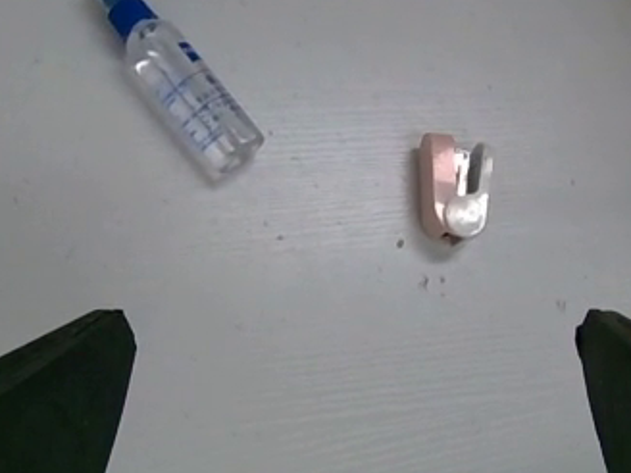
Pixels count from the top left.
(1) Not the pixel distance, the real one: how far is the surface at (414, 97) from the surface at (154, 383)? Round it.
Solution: 23 cm
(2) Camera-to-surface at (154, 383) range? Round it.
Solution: 39 cm
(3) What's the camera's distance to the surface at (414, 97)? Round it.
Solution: 46 cm
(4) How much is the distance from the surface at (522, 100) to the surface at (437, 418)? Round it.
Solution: 21 cm
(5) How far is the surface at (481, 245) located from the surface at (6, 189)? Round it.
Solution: 26 cm
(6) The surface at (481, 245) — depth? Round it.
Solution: 45 cm
